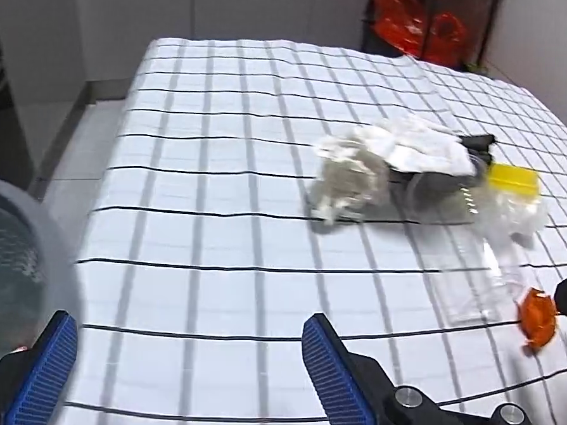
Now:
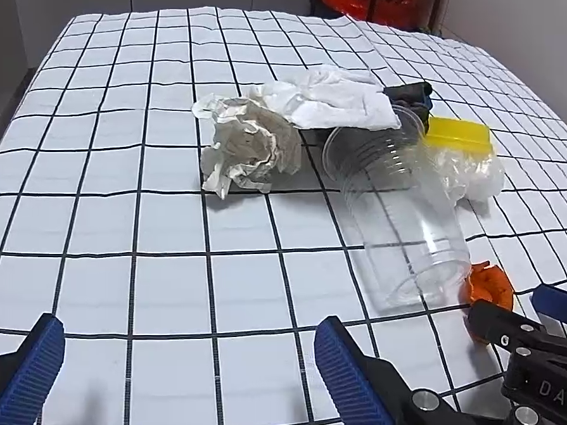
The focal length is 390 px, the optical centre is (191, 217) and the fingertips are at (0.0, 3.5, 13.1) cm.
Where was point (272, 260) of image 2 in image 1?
[368, 278]
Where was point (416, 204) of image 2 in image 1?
[477, 237]
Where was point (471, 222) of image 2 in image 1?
[519, 253]
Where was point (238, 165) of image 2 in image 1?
[344, 198]
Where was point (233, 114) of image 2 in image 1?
[345, 155]
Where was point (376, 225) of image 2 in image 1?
[447, 253]
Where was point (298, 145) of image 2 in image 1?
[386, 182]
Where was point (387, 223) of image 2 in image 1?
[454, 252]
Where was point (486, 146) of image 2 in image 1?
[534, 189]
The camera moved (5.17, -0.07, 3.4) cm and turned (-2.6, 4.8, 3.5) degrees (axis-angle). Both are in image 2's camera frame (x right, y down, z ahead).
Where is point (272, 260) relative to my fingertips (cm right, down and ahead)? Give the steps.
In image 1: (368, 278)
Lens distortion: too large to triangulate
Estimated depth ~ 20.3 cm
Right of the camera = (x - centre x) * depth / focal length = (272 - 191) * 20.3 / 390 = 4.2 cm
Down from the camera = (y - centre y) * depth / focal length = (260 - 217) * 20.3 / 390 = 2.2 cm
From the fingertips = (right, down, depth) - fingertips = (4.2, 2.2, 20.3) - (0.0, 3.5, 13.1) = (4.2, -1.3, 7.2) cm
Is that point where the fingertips would close? no
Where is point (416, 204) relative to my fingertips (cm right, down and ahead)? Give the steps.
In image 1: (477, 237)
Lens distortion: too large to triangulate
Estimated depth ~ 17.2 cm
Right of the camera ~ 11.3 cm
Down from the camera ~ -0.6 cm
From the fingertips = (right, down, depth) - fingertips = (11.3, -0.6, 17.2) - (0.0, 3.5, 13.1) = (11.3, -4.1, 4.1) cm
Is that point where the fingertips would close? no
